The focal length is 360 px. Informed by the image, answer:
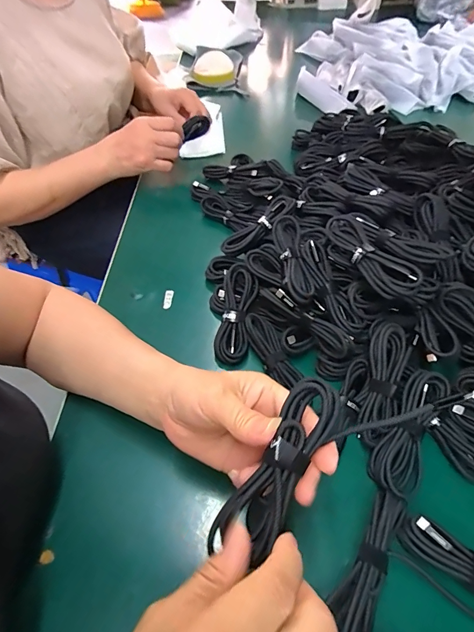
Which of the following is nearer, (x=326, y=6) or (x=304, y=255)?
(x=304, y=255)

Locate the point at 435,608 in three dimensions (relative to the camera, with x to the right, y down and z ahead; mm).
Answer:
(142, 209, 261)

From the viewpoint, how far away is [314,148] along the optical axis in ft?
1.961

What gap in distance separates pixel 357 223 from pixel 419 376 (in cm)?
16.7

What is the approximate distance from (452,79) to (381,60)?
0.155 meters

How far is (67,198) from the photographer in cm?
56.4

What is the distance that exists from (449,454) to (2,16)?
72.4 centimetres

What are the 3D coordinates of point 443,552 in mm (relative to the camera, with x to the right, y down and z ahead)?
(152, 173, 267)

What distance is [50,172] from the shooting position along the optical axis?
1.759ft

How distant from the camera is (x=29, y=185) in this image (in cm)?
53.2

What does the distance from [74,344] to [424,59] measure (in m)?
0.890

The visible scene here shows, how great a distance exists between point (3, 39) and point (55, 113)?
95mm

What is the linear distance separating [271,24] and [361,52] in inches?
20.54

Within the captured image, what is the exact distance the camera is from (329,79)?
0.761 meters

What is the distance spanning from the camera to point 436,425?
32.7 cm

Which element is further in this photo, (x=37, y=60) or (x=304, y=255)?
(x=37, y=60)

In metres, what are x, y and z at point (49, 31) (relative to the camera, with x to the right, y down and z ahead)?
(-0.271, -0.411, 0.524)

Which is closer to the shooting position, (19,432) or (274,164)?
(19,432)

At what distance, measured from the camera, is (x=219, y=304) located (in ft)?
1.386

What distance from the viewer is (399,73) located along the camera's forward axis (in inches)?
29.72

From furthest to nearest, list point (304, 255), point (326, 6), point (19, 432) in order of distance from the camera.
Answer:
1. point (326, 6)
2. point (304, 255)
3. point (19, 432)

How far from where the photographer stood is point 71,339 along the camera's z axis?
342 millimetres

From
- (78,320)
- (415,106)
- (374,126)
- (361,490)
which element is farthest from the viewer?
(415,106)
